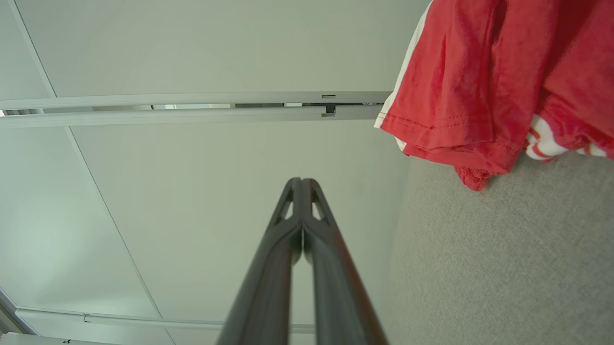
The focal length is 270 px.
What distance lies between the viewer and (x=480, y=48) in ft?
0.424

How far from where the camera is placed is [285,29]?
1.172 feet

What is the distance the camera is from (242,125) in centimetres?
42.3

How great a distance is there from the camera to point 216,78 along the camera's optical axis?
1.263 ft

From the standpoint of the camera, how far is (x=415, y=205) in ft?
0.943

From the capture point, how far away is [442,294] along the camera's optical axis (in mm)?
245

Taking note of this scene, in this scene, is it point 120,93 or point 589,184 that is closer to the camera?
point 589,184

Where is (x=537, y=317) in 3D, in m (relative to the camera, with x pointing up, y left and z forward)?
(-0.079, -0.126, 0.148)

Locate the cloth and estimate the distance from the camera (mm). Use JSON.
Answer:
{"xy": [488, 67], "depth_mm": 131}

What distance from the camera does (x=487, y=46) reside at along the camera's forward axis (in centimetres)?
12.7

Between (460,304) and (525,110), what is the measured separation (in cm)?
16.9

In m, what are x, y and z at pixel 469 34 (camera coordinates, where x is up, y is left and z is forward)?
(0.067, -0.079, 0.129)

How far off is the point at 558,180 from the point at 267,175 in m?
0.390

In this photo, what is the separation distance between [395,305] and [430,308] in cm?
13.1

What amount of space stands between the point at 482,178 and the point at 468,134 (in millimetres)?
62

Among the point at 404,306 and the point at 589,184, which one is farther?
the point at 404,306

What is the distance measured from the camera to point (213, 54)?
369mm

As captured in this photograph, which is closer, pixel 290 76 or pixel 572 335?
pixel 572 335
